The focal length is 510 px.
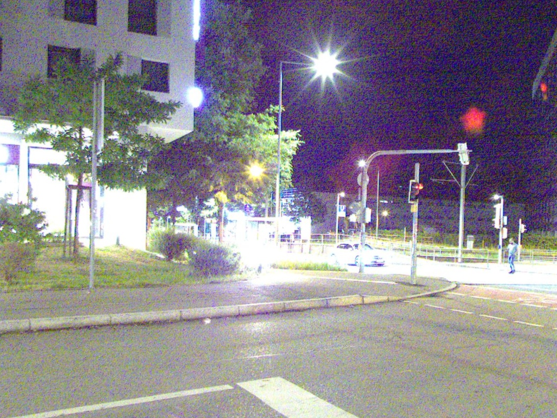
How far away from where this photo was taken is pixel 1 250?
29.0ft

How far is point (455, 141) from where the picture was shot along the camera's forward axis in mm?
25883

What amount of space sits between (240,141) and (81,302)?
22400mm

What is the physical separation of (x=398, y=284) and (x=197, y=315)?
23.4ft

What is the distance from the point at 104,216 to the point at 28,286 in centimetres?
1216

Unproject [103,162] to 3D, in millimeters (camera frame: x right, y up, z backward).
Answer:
(-4532, 1151, -12991)

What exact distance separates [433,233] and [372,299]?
64.5m

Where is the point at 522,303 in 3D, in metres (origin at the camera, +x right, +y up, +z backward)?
(5.18, -1.94, -11.03)

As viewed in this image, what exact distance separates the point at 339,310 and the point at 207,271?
13.1 ft

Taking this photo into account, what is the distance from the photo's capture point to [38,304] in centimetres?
738

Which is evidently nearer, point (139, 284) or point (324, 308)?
point (324, 308)

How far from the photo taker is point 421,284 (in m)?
13.8

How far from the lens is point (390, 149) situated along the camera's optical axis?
23.2m

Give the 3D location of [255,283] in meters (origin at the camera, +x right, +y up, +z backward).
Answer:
(-0.50, -1.53, -10.88)

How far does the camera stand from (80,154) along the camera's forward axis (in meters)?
12.8

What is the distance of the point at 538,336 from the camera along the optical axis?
292 inches

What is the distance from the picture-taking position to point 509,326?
8000 mm

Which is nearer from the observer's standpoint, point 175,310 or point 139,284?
point 175,310

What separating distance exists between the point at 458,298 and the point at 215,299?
5.86 meters

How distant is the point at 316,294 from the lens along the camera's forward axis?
9.82 meters

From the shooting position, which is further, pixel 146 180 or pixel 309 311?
pixel 146 180

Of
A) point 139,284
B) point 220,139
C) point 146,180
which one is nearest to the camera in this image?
point 139,284

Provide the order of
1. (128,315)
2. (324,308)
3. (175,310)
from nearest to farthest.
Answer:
(128,315) → (175,310) → (324,308)
